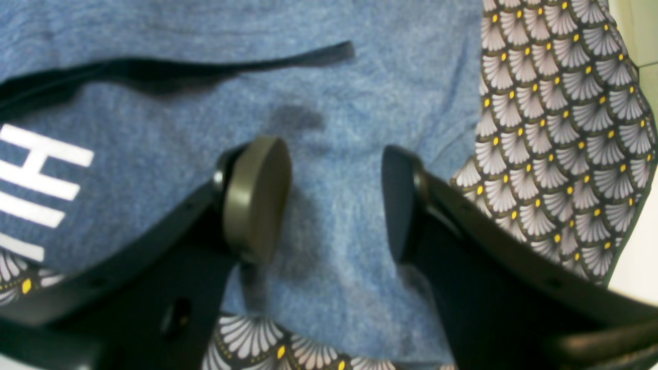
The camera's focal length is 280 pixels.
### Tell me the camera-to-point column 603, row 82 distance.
22.6 centimeters

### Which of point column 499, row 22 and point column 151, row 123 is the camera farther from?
point column 499, row 22

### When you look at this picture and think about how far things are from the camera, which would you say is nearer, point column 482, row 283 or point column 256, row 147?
point column 482, row 283

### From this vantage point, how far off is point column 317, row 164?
14.7 centimeters

